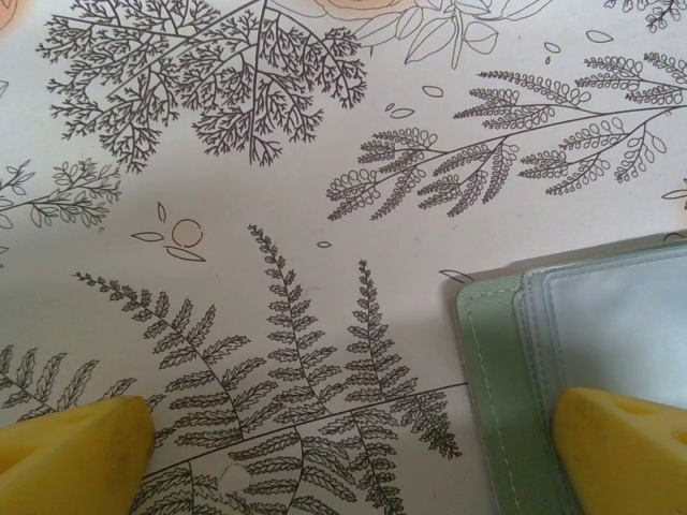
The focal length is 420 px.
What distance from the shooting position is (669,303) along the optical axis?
0.322ft

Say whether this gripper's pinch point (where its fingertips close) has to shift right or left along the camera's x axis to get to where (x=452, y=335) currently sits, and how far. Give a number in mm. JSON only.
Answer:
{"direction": "right", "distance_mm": 23}

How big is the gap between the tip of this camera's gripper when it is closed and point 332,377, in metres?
0.009

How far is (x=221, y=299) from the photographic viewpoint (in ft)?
0.327

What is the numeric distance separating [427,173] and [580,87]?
47mm

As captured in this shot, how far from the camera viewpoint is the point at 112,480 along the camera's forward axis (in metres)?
0.080

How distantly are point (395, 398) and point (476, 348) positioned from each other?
2.2cm

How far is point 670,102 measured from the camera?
10.8 cm

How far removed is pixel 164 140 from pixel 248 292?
4.5 centimetres

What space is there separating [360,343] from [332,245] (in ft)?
0.080

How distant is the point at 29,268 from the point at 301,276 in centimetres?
6.6

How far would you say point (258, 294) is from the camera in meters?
0.100

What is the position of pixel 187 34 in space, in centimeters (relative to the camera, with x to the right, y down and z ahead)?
(-4.3, -6.0, 11.0)

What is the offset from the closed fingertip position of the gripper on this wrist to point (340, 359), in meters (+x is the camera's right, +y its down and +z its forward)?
(-0.003, -0.011, 0.004)

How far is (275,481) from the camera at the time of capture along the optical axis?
0.307 feet

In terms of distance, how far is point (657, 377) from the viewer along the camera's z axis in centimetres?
9.6

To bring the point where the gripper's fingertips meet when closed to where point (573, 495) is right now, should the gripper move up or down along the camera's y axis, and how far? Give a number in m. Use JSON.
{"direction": "down", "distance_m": 0.019}

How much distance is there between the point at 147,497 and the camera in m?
0.093

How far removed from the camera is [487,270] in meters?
0.101

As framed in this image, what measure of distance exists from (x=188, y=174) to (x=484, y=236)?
0.075 metres

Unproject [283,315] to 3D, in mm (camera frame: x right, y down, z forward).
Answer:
(-15, 14, 99)

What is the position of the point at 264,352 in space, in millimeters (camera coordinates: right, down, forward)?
(-19, 22, 98)
